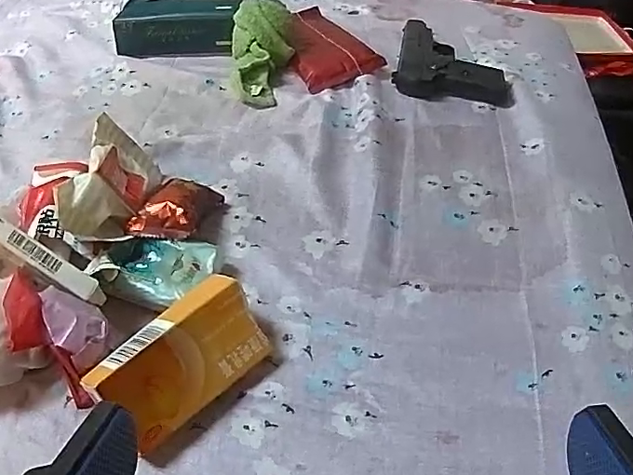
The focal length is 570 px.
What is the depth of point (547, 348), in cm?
33.4
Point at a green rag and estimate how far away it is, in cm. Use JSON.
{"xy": [262, 23], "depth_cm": 52.9}
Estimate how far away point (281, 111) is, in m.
0.513
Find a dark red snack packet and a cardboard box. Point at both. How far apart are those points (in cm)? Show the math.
Dark red snack packet: pixel (174, 212), depth: about 36.0 cm
Cardboard box: pixel (205, 343), depth: about 29.5 cm
Offset across the image: about 8.3 cm
Depth offset = 36.0 - 29.5 = 6.5 cm
Total distance = sqrt(offset across the image^2 + depth offset^2) = sqrt(8.3^2 + 6.5^2) = 10.5 cm
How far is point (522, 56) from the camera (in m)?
0.620
